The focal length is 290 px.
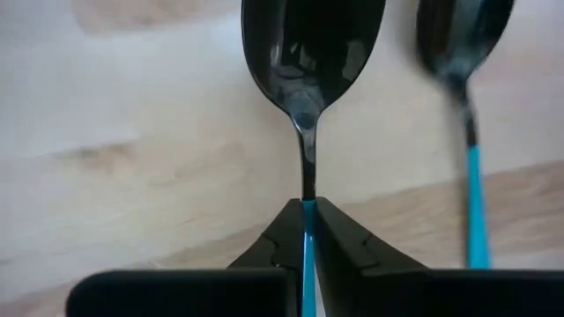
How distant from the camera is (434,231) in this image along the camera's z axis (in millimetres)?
143

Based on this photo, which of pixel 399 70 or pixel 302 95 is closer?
pixel 302 95

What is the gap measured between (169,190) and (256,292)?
10.5 centimetres

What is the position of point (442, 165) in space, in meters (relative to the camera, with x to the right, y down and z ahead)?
(0.077, 0.002, 0.137)

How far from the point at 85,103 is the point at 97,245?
64mm

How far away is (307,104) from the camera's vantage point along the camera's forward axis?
99 mm

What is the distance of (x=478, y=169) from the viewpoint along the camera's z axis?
0.137m

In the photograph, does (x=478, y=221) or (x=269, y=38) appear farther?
(x=478, y=221)

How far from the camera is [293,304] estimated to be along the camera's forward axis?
0.038 metres

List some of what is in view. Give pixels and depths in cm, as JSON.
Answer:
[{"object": "spoon", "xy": [310, 66], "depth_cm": 9.5}]

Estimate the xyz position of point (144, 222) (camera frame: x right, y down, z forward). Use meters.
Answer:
(-0.064, 0.028, 0.131)

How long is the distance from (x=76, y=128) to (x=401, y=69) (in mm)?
144

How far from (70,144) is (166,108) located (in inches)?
1.75

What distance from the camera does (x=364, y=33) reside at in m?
0.092

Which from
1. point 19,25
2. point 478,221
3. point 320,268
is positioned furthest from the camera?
point 478,221

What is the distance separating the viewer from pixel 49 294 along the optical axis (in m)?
0.133

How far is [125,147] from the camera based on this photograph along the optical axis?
0.407 ft

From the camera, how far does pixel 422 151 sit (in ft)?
0.443
